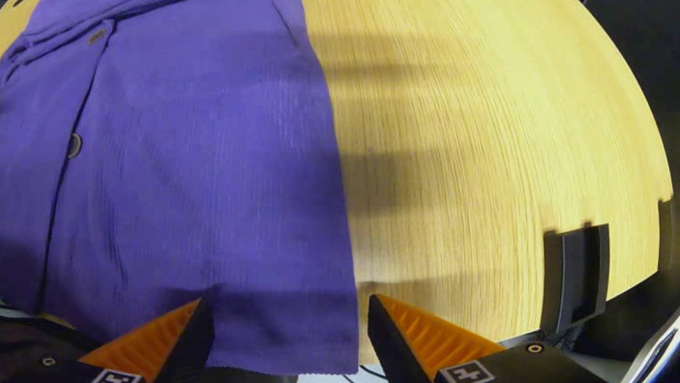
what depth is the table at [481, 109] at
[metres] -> 0.184 metres.
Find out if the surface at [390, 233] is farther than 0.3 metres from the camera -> No.
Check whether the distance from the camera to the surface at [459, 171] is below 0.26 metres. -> Yes.
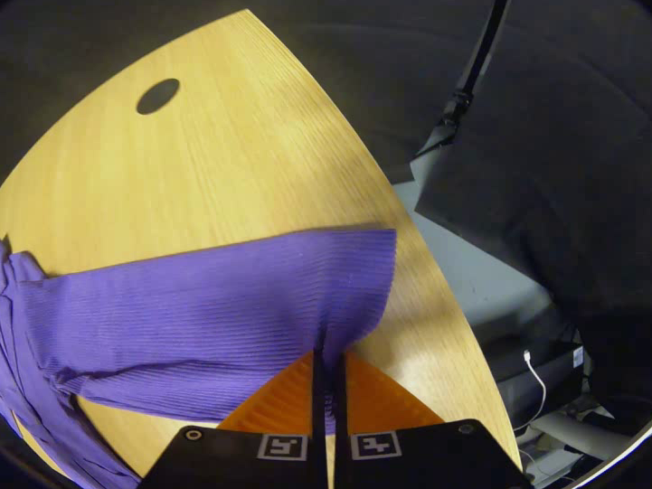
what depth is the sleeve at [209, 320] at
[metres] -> 0.171 metres.
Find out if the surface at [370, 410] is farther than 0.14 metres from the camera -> No.
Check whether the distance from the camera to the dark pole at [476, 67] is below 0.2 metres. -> No.
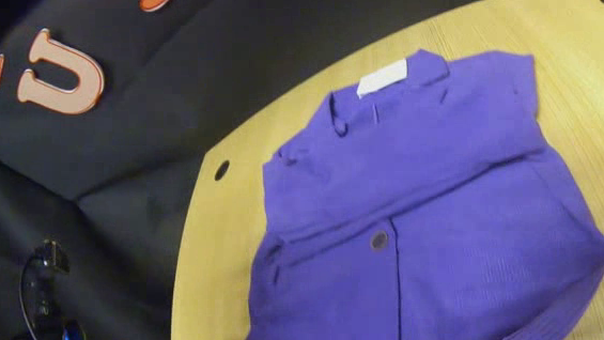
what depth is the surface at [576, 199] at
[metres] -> 0.201 metres.
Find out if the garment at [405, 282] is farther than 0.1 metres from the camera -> Yes.
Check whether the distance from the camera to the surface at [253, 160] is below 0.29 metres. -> No.
